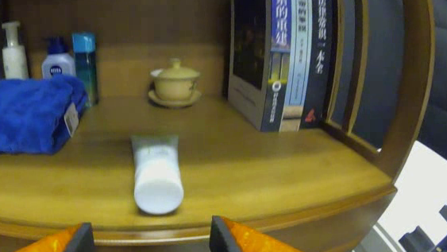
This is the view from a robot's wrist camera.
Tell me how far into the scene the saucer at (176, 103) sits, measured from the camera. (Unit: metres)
Roughly 0.453 metres.

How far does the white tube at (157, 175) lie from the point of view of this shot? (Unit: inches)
Roughly 7.6 inches.

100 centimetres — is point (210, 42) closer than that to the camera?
Yes.

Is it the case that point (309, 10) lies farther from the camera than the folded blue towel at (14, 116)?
Yes.

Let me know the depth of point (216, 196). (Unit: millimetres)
Roughly 238 millimetres.

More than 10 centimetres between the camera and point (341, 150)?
Yes.

